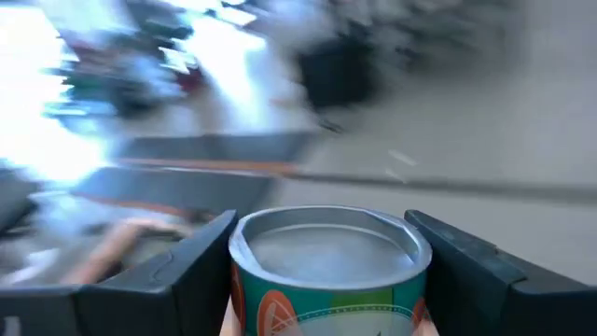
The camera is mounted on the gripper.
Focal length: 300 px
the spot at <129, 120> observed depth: 434.4 centimetres
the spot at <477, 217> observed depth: 139.9 centimetres
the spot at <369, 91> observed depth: 246.5 centimetres
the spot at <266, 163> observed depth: 237.6 centimetres
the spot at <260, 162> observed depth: 241.3 centimetres
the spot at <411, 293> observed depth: 7.6 centimetres
